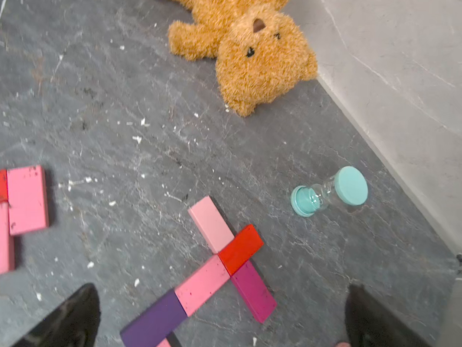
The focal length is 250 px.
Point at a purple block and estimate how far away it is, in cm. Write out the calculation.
Location: (143, 334)
Edge pixels: (142, 313), (164, 339)
Size in pixels = sqrt((164 - 142)^2 + (339 - 313)^2) = 34 px
Real size ≈ 3.2 cm
Depth = focal length * real size / size in pixels = 250 * 3.2 / 34 = 23.5 cm
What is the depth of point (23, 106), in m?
0.29
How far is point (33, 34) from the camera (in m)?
0.32
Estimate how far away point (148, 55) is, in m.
0.37
